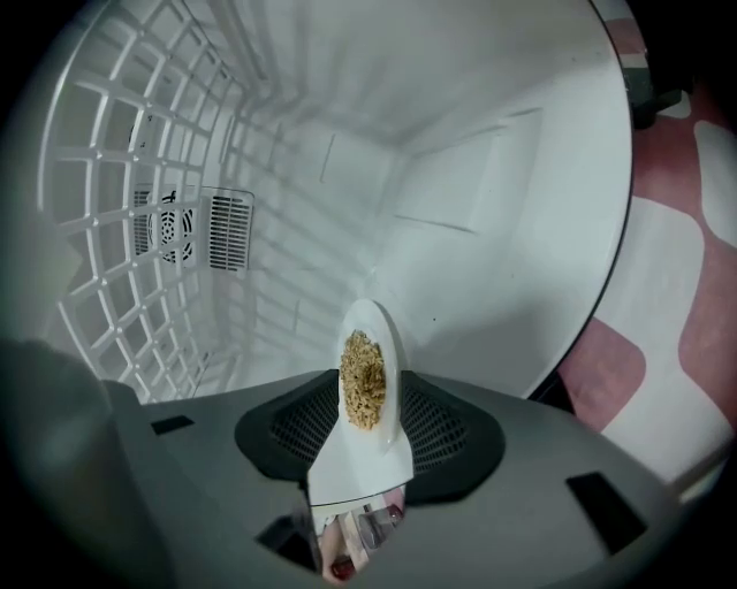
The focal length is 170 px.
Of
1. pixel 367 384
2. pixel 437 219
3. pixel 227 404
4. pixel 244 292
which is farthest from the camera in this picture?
pixel 244 292

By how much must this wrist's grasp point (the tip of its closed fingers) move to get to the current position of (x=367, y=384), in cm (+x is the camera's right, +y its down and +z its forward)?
(0.5, 2.4, 2.4)

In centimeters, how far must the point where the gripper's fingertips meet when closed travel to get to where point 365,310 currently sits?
7.1

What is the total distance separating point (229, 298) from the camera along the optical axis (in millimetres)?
198

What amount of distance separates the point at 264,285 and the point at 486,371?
23.9cm

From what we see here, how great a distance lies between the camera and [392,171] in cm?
17.5

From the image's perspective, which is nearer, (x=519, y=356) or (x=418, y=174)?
(x=519, y=356)

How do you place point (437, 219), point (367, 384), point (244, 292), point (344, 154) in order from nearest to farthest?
1. point (437, 219)
2. point (367, 384)
3. point (344, 154)
4. point (244, 292)

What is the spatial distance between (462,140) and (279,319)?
0.280m

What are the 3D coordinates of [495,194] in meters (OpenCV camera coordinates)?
(0.064, -0.049, 0.071)

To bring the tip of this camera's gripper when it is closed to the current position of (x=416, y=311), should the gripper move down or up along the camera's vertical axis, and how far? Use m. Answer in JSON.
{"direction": "up", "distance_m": 0.039}

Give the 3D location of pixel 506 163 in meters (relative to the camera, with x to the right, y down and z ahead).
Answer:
(0.070, -0.065, 0.064)

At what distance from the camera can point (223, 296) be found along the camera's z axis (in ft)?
0.636

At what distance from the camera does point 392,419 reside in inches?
4.18

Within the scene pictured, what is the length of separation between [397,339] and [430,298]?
4.3 cm

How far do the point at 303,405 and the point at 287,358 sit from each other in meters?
0.225

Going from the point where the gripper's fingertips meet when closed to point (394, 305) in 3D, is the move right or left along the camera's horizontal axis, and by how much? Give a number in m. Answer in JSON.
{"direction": "right", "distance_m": 0.027}

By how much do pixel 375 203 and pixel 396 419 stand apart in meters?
0.213

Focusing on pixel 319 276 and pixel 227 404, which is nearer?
pixel 227 404

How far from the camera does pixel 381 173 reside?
18.0cm

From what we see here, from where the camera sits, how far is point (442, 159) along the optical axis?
10.7 centimetres

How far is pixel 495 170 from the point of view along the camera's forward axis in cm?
7.0

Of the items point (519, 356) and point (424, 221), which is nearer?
point (519, 356)

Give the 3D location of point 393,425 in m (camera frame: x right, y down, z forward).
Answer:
(0.016, 0.095, 0.105)

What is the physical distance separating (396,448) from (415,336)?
9.0 centimetres

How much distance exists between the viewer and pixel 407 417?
0.089 metres

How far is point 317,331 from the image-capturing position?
25.6 cm
